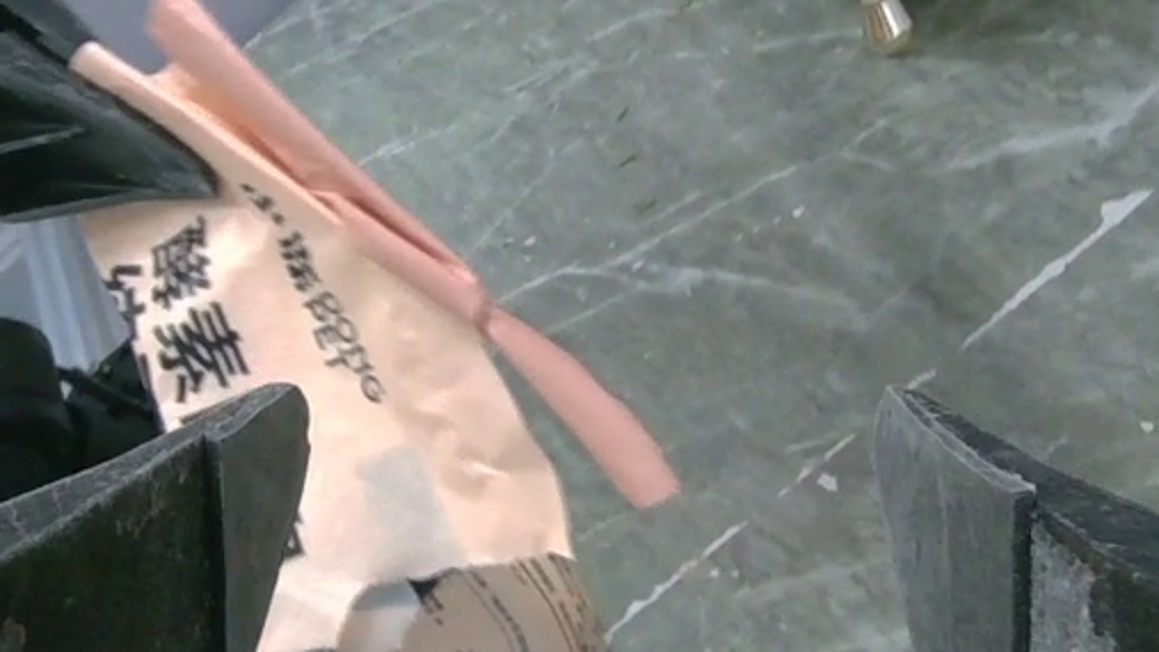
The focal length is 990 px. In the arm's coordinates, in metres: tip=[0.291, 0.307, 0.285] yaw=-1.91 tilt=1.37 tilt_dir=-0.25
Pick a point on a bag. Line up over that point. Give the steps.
Bag: pixel (284, 282)
Spot straight below the gripper: (896, 644)
Offset right in the image ≈ -0.119 m
Offset up in the image ≈ 0.073 m
Image right, in the arm's axes = (cos(yaw), sin(yaw)) = (cos(-1.91), sin(-1.91)) = (-0.333, -0.943)
Image up, in the arm's axes = (-sin(yaw), cos(yaw)) = (0.943, -0.333)
Move = offset right · image right + offset up · image up = -0.119 · (-0.333, -0.943) + 0.073 · (0.943, -0.333) = (0.108, 0.088) m
New position = tip + move = (0.291, 0.307) + (0.108, 0.088) = (0.399, 0.395) m
Distance to move = √(0.108² + 0.088²) = 0.139 m
Lined up to begin with (within 0.02 m)? 0.139 ≥ 0.02, so no
